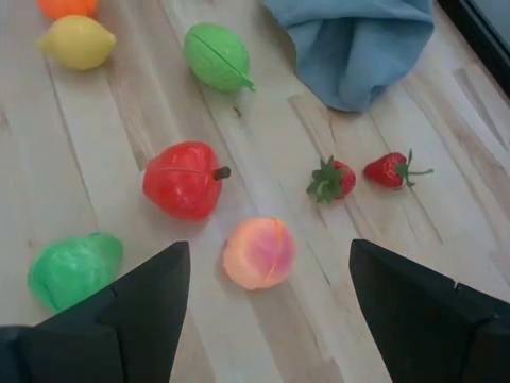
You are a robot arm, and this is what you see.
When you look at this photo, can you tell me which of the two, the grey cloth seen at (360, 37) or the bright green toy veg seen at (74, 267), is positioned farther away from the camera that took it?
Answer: the grey cloth
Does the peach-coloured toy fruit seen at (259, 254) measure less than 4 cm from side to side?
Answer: nope
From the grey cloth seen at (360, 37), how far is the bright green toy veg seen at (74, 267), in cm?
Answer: around 31 cm
